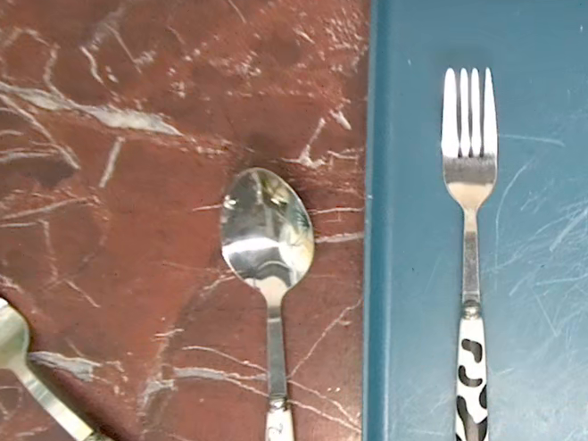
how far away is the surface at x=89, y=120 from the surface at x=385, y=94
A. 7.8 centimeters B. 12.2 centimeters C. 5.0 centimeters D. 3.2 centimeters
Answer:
B.
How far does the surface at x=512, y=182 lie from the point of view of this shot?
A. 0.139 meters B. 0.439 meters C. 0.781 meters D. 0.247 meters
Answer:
D.
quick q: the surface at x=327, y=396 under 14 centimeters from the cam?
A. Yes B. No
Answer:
B.
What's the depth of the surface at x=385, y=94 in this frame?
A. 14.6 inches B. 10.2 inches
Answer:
B.
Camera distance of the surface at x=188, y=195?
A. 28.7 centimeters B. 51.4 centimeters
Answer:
A.
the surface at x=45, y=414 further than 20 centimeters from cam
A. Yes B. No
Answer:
A.
